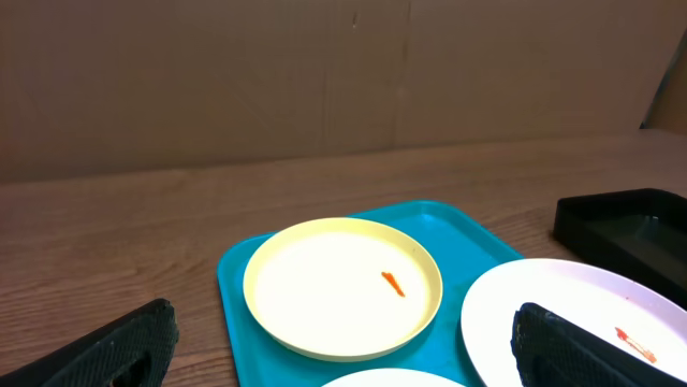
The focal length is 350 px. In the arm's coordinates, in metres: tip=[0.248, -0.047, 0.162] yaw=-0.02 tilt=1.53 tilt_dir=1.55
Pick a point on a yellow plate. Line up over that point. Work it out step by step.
Yellow plate: at (342, 285)
Going straight down, the gripper lands: below the image
Gap right in the image ≈ 0.006 m
Gap up in the image ≈ 0.190 m
Image right, in the arm's axes = (cos(yaw), sin(yaw)) = (cos(-0.02), sin(-0.02)) = (1.000, -0.020)
Image up, in the arm's axes = (-sin(yaw), cos(yaw)) = (0.020, 1.000)
Move = gap right × image right + gap up × image up = 0.006 × (1.000, -0.020) + 0.190 × (0.020, 1.000) = (0.010, 0.190) m
New position = tip + move = (0.248, -0.047) + (0.010, 0.190) = (0.258, 0.143) m
Length of the move = √(0.010² + 0.190²) = 0.190 m
Already lined up (within 0.02 m)? 0.190 ≥ 0.02, so no
